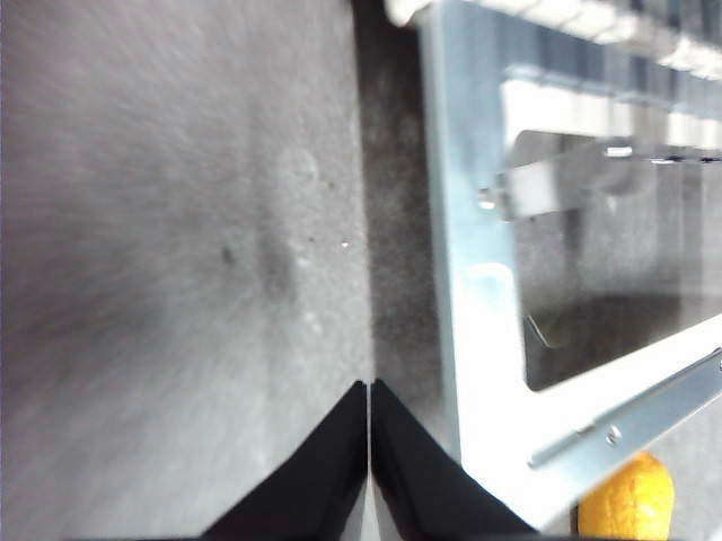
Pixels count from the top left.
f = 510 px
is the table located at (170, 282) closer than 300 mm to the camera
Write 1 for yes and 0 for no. 1
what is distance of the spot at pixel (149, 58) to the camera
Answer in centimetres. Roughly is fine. Roughly 13 cm from the viewpoint.
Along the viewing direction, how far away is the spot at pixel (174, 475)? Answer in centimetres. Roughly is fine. It's 14 cm away.
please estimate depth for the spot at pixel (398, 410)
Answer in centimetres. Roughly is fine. Approximately 10 cm.
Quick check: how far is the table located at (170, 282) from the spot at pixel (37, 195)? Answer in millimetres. The distance is about 36 mm.
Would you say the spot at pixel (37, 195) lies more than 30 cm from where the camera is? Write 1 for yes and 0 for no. 0
